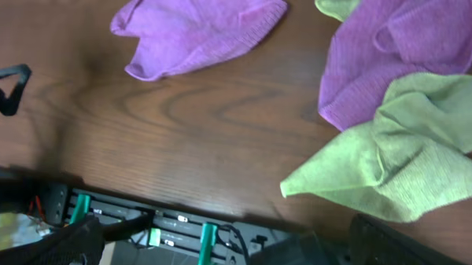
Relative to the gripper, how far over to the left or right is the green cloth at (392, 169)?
right by 21.0 centimetres
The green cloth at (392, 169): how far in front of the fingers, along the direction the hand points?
20.0 centimetres
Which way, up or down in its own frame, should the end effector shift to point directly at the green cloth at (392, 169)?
down
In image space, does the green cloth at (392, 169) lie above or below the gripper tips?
above
